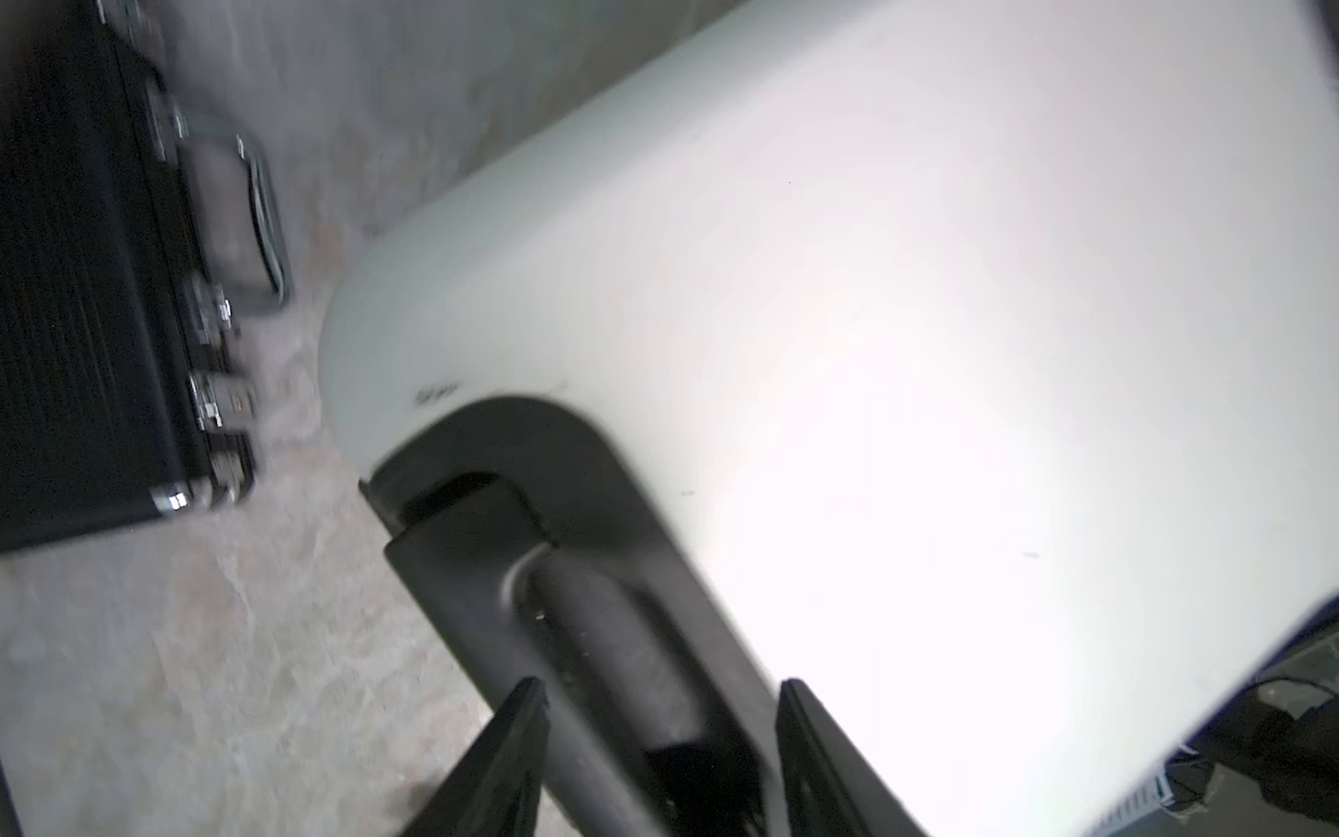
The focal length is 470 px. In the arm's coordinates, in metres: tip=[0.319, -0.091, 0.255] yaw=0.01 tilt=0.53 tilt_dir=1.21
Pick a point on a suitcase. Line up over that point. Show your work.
Suitcase: at (127, 408)
Going straight down, the gripper lands at: (590, 508)
Error right in the image ≈ -0.225 m
Error up in the image ≈ 0.060 m
Image right, in the arm's axes = (cos(yaw), sin(yaw)) = (cos(0.01), sin(0.01)) = (1.000, 0.010)
Image up, in the arm's axes = (-sin(yaw), cos(yaw)) = (-0.010, 1.000)
Move = error right * image right + error up * image up = -0.225 * (1.000, 0.010) + 0.060 * (-0.010, 1.000) = (-0.226, 0.058) m
New position = tip + move = (0.319, -0.091) + (-0.226, 0.058) = (0.093, -0.033) m
Length of the move = sqrt((-0.226)^2 + 0.058^2) = 0.233 m
Lined up to begin with (within 0.02 m)? 0.233 >= 0.02, so no
